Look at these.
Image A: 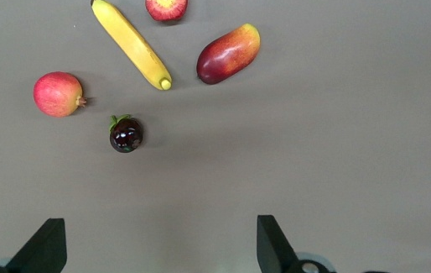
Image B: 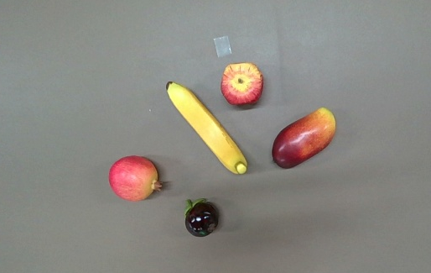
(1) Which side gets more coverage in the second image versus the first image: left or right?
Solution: Left
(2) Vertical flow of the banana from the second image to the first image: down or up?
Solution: Up
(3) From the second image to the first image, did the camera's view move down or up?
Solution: Down
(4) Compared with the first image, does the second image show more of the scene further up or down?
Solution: Up
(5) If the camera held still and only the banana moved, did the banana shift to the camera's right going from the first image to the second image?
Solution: Yes
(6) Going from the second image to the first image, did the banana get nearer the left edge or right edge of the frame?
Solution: Left edge
